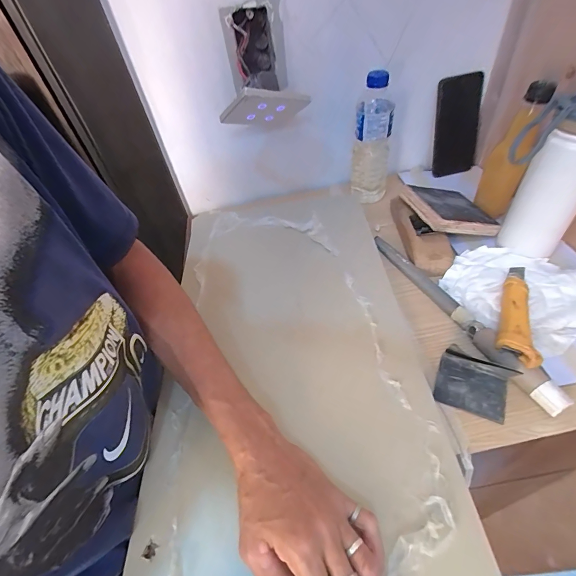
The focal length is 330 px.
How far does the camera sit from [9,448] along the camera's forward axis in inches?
7.44

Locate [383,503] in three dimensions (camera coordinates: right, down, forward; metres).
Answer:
(0.084, 0.191, 0.296)

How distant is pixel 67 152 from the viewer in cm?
26.6

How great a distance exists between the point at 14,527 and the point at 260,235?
450mm

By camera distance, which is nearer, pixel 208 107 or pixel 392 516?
pixel 392 516

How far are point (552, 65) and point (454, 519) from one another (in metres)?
0.765

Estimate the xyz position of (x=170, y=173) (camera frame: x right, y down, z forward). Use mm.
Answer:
(-214, -209, 609)

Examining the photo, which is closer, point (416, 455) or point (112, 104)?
point (416, 455)

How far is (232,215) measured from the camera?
61.3 centimetres

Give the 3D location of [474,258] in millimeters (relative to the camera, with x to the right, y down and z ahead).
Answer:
(281, -44, 504)

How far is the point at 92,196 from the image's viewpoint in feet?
0.936

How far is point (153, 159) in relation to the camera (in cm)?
57.7

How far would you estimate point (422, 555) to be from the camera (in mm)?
259

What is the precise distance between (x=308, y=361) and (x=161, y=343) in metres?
0.171

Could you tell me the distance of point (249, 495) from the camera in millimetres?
276

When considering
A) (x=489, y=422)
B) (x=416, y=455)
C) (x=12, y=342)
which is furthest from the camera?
(x=489, y=422)

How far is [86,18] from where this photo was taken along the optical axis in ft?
1.431

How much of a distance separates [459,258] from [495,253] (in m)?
0.056

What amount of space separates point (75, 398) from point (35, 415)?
29 mm

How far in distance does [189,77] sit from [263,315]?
0.381 meters

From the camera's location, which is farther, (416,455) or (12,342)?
(416,455)

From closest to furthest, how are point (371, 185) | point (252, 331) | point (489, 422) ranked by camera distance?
point (489, 422), point (252, 331), point (371, 185)

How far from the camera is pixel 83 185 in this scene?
0.907 feet
